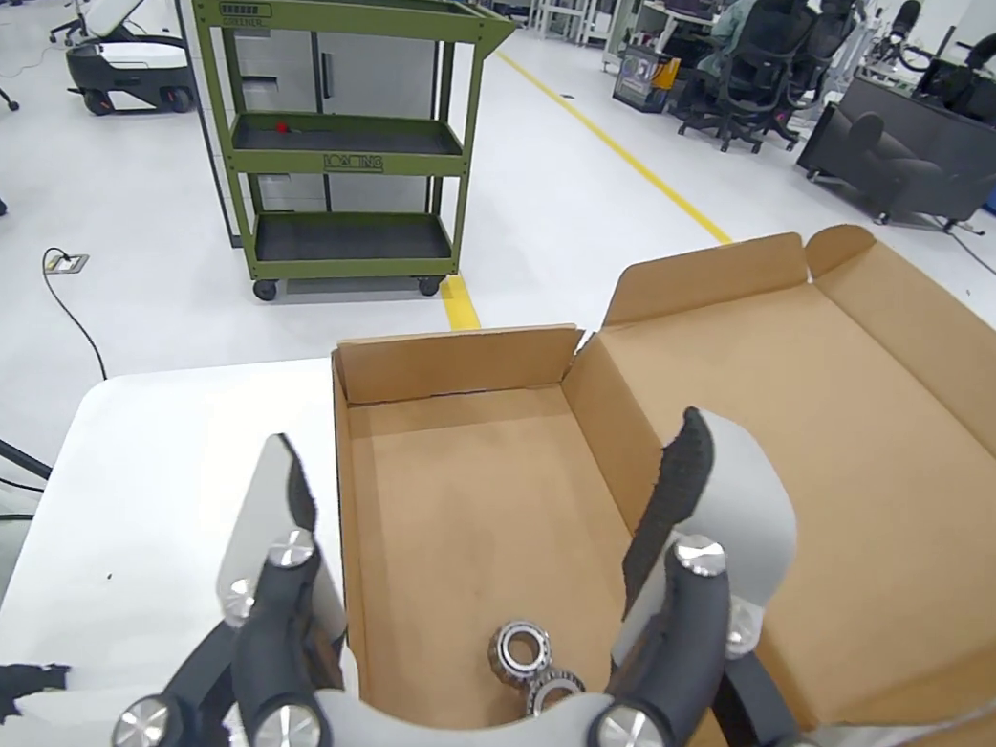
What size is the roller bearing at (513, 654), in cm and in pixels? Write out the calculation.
Real span ~ 3.7 cm
Endpoints: (488, 654), (551, 654)
Span in the image = 551 - 488 = 63 px
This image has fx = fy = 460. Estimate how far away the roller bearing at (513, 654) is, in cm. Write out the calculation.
Depth = focal length * real span / span in the image = 460 * 3.7 / 63 = 27.0 cm
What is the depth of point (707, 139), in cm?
299.7
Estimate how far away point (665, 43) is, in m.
3.05
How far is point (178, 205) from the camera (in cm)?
174.6
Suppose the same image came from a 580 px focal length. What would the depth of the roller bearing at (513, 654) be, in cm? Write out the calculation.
Depth = focal length * real span / span in the image = 580 * 3.7 / 63 = 34.1 cm
